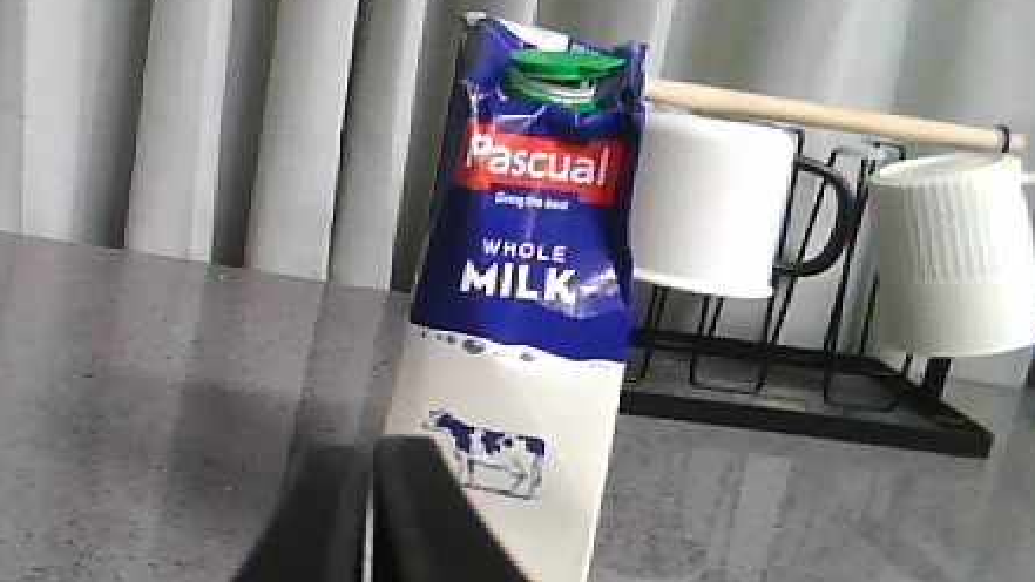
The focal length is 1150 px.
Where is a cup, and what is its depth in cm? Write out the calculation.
Location: (951, 226)
Edge pixels: (980, 157), (989, 353)
Size in pixels = √((989 - 980)² + (353 - 157)²) = 196 px
Actual size ≈ 10.5 cm
Distance = focal length · actual size / size in pixels = 1150 · 10.5 / 196 = 61.6 cm
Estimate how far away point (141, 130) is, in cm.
76.8
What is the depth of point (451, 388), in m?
0.353
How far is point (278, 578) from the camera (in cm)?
8.7
